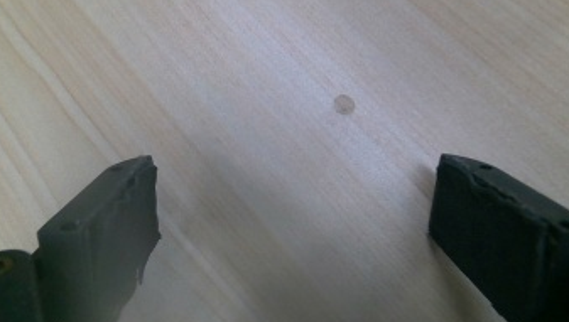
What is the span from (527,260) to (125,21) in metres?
0.133

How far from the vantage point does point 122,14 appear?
127 millimetres

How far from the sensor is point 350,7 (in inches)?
4.69

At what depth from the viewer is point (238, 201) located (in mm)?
111

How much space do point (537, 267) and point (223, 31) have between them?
0.105m

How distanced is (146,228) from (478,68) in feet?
0.342

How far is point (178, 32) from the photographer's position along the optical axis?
0.404ft

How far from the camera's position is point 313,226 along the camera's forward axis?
0.353 feet

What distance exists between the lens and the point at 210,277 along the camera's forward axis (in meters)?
0.107

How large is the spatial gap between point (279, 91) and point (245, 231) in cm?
4.5

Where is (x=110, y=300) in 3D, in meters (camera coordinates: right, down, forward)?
(-0.034, 0.027, 0.069)

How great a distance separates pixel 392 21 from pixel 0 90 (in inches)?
5.46

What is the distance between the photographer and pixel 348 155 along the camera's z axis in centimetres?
11.0

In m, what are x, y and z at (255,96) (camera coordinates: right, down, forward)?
(-0.009, -0.020, 0.116)

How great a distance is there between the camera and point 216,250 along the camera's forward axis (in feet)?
0.355

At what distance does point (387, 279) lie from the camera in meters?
0.103

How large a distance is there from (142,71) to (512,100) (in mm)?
116

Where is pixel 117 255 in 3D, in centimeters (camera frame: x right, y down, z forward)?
(-3.4, 1.9, 7.2)
